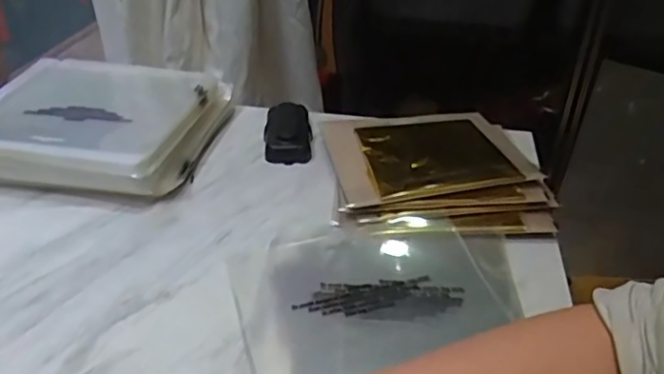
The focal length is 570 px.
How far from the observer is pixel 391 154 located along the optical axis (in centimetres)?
58.5

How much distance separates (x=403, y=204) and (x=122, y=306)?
0.252 metres

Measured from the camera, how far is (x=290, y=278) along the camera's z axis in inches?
18.42

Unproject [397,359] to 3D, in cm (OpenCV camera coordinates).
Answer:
(4.7, 12.3, 40.9)

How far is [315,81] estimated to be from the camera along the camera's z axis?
3.156ft

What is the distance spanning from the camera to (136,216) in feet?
1.770

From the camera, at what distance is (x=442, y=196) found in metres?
0.525

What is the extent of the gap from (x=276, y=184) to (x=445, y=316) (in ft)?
0.776

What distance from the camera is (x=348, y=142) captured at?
0.610 m

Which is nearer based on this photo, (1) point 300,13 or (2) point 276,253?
(2) point 276,253

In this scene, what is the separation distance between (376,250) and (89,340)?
0.234 meters

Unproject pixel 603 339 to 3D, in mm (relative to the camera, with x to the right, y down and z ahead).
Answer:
(156, 88, 327)

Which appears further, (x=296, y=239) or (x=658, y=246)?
(x=658, y=246)

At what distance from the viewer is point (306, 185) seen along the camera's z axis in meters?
0.580

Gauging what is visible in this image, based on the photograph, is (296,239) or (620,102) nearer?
(296,239)

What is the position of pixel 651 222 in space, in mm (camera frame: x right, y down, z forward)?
(635, 70, 1131)

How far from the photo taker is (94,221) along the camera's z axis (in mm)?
534

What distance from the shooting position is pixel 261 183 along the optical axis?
0.598 metres

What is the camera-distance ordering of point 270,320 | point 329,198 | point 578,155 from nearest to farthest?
point 270,320, point 329,198, point 578,155

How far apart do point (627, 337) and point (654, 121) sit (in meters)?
0.804

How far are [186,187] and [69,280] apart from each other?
0.152 meters

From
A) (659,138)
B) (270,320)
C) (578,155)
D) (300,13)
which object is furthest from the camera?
(578,155)

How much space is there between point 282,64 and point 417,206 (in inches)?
19.98
